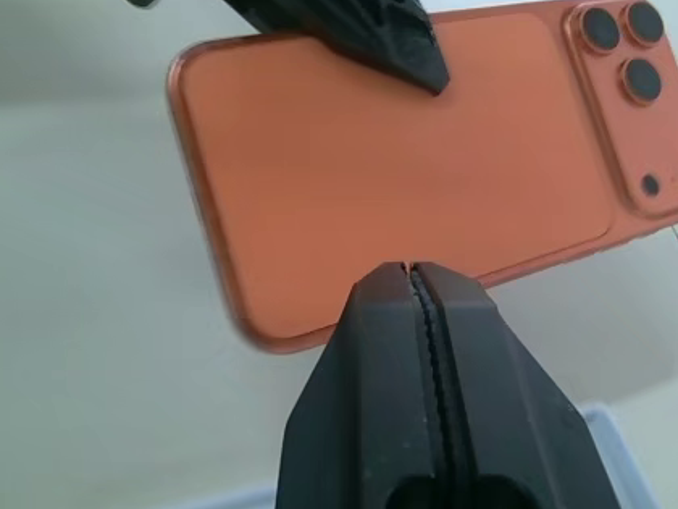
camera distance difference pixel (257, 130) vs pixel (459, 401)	0.075 meters.
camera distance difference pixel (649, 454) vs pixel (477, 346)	0.157 meters.
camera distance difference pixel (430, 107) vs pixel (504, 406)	0.089 meters.
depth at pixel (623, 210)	0.167 meters.
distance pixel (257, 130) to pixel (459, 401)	0.091 meters.
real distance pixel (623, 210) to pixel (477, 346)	0.117 meters.
